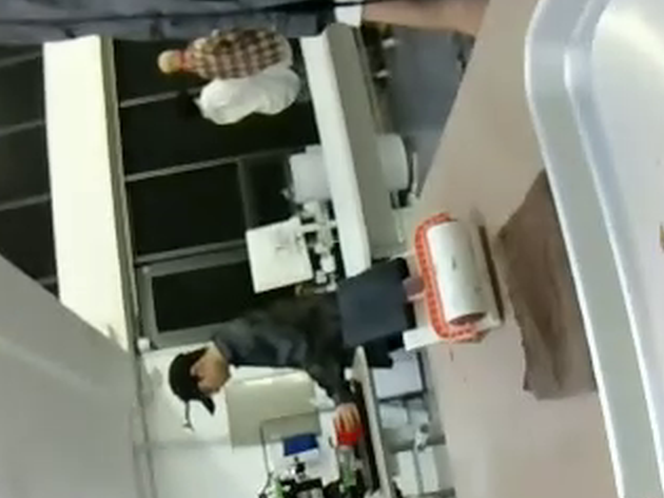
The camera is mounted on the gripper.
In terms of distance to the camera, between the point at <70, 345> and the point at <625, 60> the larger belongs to the point at <70, 345>.
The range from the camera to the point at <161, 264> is 6.1 m.
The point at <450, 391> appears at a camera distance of 1.1 m.
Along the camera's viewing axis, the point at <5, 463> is 3.4 m out.
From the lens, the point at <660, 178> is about 0.4 m away.
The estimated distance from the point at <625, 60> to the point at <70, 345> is 4.8 m.
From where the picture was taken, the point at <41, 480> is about 3.7 m away.
